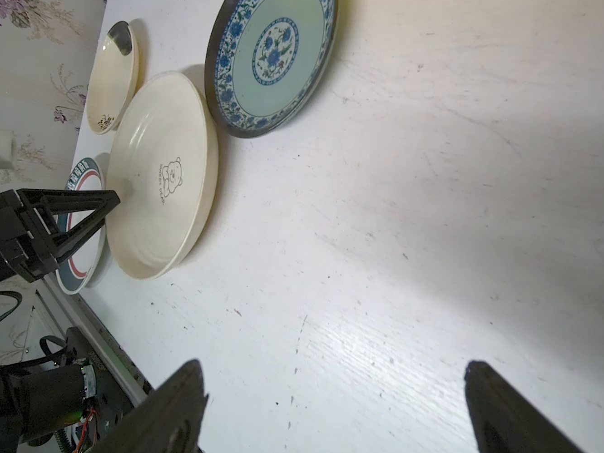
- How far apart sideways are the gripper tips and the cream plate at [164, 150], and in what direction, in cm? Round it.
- About 19 cm to the left, I think.
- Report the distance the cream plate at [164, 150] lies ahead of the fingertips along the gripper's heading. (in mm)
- Approximately 279 mm.
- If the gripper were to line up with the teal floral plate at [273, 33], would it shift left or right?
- I'm going with left.
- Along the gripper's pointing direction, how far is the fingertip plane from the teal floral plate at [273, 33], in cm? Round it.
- The teal floral plate at [273, 33] is 23 cm ahead.
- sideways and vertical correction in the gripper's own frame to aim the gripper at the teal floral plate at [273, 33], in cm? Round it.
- The sideways and vertical offset from the gripper's axis to the teal floral plate at [273, 33] is 5 cm to the left and 9 cm up.
